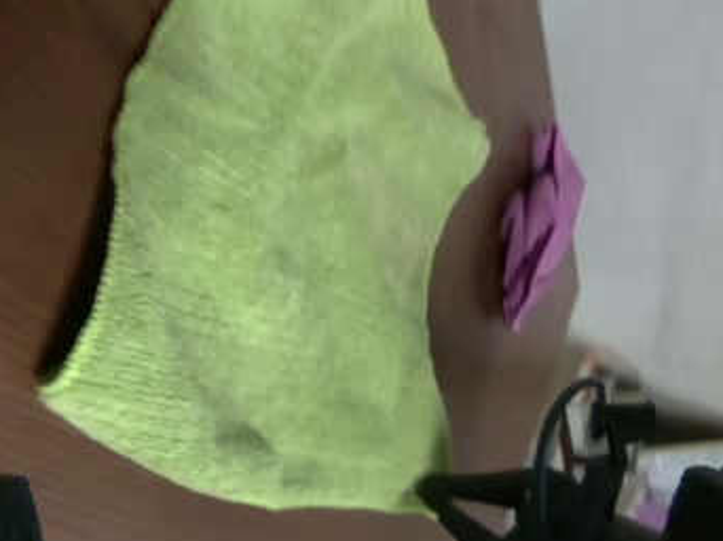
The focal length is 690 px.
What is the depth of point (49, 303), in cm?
22.0
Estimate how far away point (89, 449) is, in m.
0.249
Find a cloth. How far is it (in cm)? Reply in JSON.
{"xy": [542, 206], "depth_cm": 63.1}
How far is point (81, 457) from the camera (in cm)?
24.7
